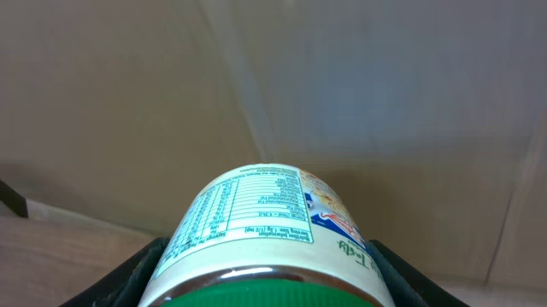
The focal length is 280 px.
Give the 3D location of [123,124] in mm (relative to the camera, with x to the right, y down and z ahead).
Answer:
(-122, -23, 228)

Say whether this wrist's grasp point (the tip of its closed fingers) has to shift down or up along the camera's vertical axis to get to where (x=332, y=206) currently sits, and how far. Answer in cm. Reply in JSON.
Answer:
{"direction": "up", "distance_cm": 1.8}

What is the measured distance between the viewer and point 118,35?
168 millimetres

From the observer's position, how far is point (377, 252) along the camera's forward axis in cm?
8.2

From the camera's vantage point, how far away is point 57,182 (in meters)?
0.363

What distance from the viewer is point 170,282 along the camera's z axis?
0.212 feet

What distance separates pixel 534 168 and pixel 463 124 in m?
0.044

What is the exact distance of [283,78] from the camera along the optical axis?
0.490ft

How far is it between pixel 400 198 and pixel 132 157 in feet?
0.751

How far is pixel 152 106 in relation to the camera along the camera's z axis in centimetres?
20.0

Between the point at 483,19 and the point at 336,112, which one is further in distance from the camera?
the point at 336,112

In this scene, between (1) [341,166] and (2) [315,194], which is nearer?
(2) [315,194]

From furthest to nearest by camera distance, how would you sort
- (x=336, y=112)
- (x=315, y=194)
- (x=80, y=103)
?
(x=80, y=103) > (x=336, y=112) > (x=315, y=194)

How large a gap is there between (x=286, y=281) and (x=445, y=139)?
0.126 meters

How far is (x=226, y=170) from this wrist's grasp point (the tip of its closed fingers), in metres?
0.130

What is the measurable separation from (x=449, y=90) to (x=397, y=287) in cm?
10.0

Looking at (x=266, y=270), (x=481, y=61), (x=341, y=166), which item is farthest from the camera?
(x=341, y=166)

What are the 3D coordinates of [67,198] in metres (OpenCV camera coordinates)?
(-0.284, 0.064, 0.384)

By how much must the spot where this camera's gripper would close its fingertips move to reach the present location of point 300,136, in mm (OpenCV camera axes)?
(18, -45, 77)

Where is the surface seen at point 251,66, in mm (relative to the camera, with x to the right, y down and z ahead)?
(-11, -47, 151)

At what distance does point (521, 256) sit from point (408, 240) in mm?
65

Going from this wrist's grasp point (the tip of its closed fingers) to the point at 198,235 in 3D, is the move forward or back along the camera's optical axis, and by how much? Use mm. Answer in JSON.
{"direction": "back", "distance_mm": 20}

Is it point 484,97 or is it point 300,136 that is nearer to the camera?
point 484,97

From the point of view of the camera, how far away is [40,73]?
8.77 inches

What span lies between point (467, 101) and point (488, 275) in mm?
148

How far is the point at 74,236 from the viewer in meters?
0.377

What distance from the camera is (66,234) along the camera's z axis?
0.388 metres
